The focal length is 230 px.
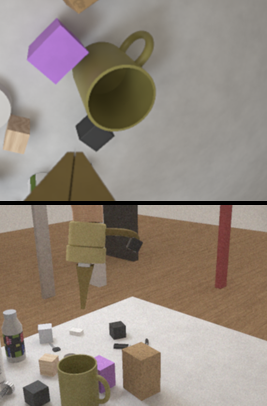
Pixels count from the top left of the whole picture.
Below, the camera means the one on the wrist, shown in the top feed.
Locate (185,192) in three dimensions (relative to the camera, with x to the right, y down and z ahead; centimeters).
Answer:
(14.1, 23.4, 56.5)

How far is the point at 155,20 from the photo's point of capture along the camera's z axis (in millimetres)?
318

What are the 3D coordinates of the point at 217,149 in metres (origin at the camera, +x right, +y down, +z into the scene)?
(0.201, 0.113, 0.522)

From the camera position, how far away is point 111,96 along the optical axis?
0.327 m

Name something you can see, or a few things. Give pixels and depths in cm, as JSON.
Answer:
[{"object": "mug", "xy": [119, 86], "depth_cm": 33.6}, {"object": "block", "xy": [55, 52], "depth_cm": 23.1}]

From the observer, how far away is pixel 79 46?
238 millimetres

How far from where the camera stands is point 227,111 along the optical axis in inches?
18.49

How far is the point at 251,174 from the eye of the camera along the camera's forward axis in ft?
2.215

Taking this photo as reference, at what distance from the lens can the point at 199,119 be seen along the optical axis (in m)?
0.447

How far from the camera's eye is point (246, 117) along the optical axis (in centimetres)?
51.0

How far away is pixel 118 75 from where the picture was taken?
13.09 inches
